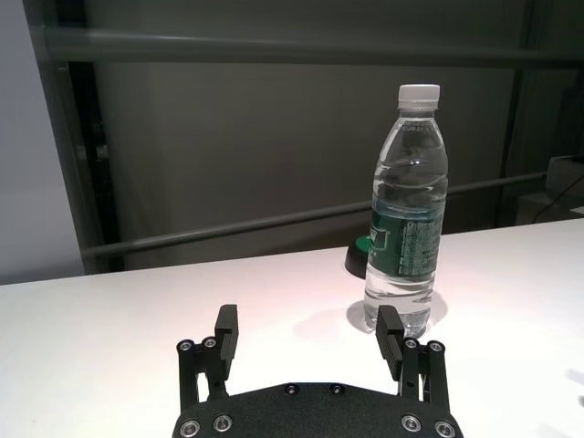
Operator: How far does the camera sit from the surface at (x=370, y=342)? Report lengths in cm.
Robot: roughly 32.3 cm
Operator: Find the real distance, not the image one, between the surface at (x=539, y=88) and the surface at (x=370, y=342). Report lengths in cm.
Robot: roughly 137.2 cm
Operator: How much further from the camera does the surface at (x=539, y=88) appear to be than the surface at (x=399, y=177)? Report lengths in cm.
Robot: roughly 98.0 cm
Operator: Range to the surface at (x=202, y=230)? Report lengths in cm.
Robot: roughly 72.1 cm
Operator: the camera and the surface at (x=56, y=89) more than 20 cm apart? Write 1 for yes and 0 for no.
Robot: 1
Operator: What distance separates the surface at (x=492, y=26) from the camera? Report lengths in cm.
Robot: roughly 110.1 cm
